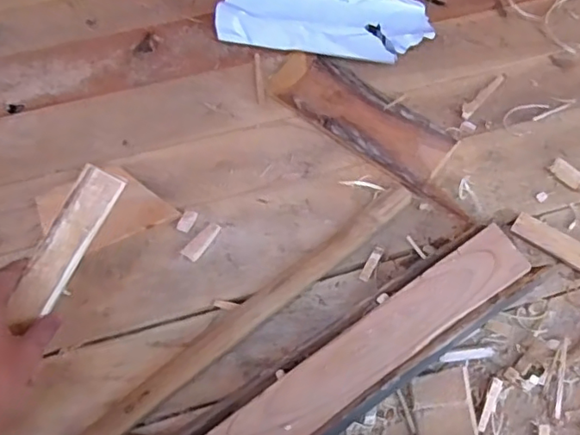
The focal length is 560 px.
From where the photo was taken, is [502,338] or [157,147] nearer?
[502,338]

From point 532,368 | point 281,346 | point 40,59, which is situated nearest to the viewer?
point 532,368

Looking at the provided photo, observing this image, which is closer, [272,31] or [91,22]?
[272,31]

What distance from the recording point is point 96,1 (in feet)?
2.744

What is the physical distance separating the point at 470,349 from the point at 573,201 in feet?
0.683

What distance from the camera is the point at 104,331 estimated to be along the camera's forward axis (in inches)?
26.14

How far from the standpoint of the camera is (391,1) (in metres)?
0.726

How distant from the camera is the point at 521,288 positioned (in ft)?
1.713

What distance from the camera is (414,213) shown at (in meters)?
0.627

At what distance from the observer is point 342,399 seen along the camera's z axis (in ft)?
1.722

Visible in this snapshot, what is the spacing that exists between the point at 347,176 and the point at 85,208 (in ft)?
0.884

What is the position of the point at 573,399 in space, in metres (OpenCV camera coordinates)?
(0.284, 0.184, 0.525)

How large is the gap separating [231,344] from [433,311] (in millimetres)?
210

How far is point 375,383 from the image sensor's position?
0.519m

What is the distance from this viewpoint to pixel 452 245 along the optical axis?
1.830ft

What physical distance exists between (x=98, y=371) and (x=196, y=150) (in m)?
0.265

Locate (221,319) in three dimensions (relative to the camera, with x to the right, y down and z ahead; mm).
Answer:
(-65, 107, 636)

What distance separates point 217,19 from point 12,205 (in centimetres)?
32.1

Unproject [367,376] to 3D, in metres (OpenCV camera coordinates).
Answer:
(0.075, 0.146, 0.523)

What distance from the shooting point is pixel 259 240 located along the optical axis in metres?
0.659

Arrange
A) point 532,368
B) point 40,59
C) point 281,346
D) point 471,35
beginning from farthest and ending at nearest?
point 40,59 → point 471,35 → point 281,346 → point 532,368

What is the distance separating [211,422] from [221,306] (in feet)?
0.402

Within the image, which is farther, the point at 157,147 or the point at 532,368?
the point at 157,147
